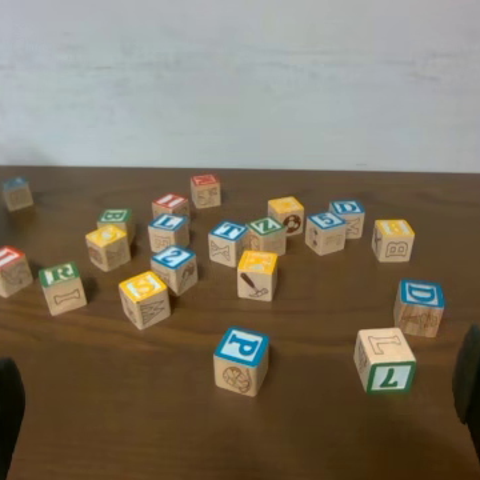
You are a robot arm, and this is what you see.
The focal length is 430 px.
> To pass between the yellow-topped cube near (258,266) and the yellow-faced cube near (146,299) without going around either, which side of the yellow-topped cube near (258,266) should the fingers skim past, left or right?
Left.
> Turning the picture a quarter turn counterclockwise, is the yellow-faced cube near (146,299) then below or above the yellow-topped cube near (258,266)?
Below.
